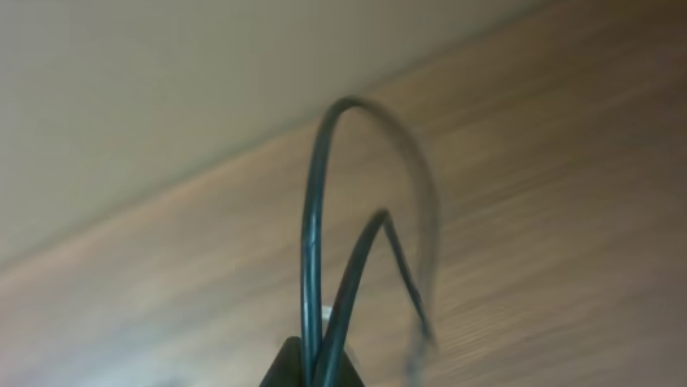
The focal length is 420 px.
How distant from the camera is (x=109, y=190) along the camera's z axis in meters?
0.603

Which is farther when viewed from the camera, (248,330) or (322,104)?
(322,104)

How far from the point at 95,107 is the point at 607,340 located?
0.600 meters

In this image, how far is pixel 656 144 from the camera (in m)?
0.471

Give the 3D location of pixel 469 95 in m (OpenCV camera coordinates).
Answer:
(0.165, -0.129, 0.571)

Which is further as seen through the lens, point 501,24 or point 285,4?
point 501,24

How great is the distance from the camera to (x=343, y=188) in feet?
1.790

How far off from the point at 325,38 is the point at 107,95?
27.9 cm

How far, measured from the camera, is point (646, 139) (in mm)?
477

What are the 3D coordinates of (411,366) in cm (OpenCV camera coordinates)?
(6.6, 17.0, 41.4)

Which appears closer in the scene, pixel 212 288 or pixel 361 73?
pixel 212 288

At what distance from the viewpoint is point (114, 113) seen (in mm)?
513

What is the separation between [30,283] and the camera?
602 mm

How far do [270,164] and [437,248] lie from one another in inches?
10.42

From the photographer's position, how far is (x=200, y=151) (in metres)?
0.610

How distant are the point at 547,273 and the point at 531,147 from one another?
155mm

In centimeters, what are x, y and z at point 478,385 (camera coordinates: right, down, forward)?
(12.4, 17.7, 39.2)

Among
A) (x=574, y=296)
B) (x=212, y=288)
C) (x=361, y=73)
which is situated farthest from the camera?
(x=361, y=73)

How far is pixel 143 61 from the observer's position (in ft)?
1.565

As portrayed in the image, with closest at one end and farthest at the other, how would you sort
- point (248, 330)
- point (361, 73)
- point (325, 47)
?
point (248, 330) → point (325, 47) → point (361, 73)

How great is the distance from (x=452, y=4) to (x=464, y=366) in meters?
0.452

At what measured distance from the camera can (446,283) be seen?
449 millimetres

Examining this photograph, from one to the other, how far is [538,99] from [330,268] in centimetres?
33.1
